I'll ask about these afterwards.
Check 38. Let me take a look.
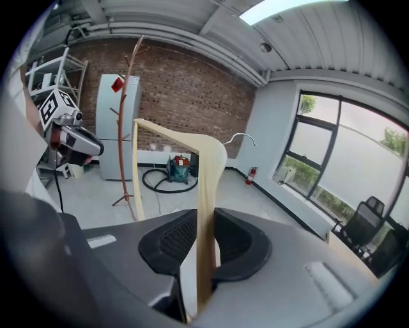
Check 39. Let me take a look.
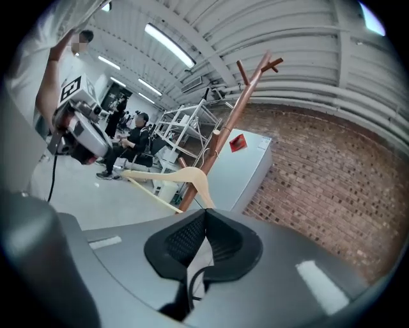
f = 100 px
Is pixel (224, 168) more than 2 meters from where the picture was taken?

Nope.

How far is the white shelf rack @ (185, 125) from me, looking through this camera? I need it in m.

Around 1.7 meters.

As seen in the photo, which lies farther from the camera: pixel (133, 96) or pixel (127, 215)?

Pixel (133, 96).

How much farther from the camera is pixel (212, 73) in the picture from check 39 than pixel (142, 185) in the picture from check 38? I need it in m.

0.5 meters.

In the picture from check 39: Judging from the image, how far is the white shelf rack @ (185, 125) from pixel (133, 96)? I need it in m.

Around 5.3 meters.

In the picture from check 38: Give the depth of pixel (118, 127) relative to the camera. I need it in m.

Around 0.6 meters.

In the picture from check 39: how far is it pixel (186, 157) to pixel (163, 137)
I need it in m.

Around 0.8 meters.

